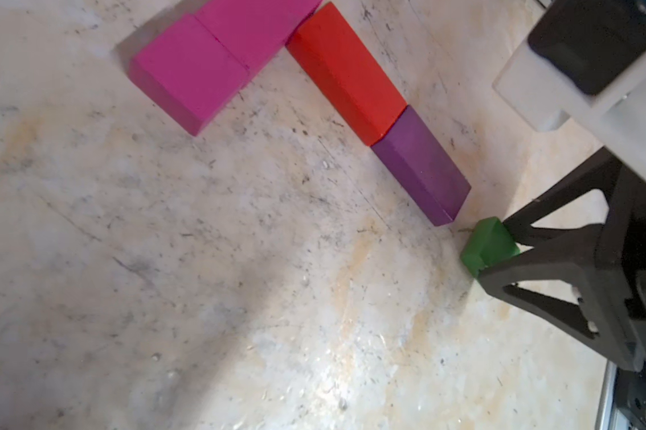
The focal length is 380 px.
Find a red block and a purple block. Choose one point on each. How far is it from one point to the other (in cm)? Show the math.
Red block: at (327, 46), depth ≈ 18.0 cm
Purple block: at (410, 151), depth ≈ 20.1 cm
Gap across the image ≈ 5.9 cm
Depth gap = 20.1 - 18.0 = 2.1 cm
Distance = √(gap across the image² + depth gap²) = √(5.9² + 2.1²) = 6.3 cm
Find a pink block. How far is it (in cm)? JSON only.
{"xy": [258, 11], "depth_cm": 16.1}
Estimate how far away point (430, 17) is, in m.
0.245
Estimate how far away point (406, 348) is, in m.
0.199
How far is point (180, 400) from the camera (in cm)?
13.8
